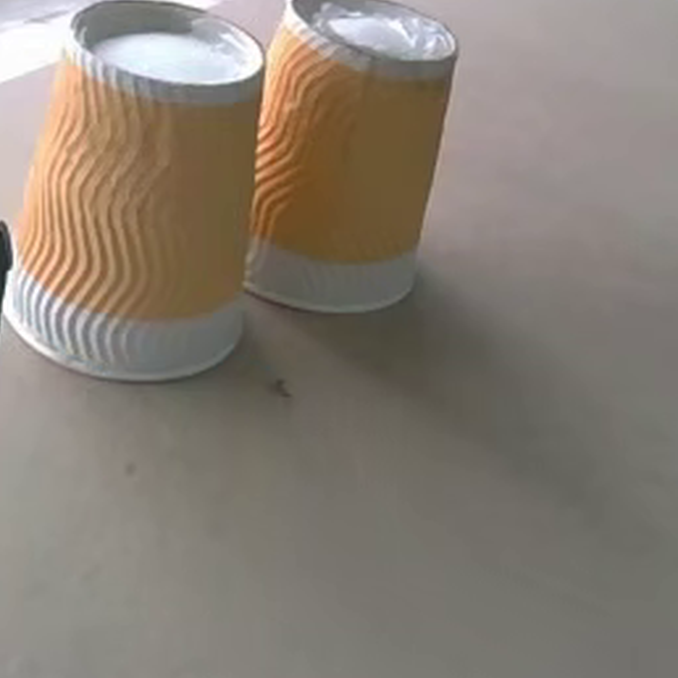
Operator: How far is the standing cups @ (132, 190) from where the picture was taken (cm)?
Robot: 25.6
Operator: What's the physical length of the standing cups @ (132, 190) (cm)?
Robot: 10.2
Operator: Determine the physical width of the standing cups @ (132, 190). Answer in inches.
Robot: 2.3
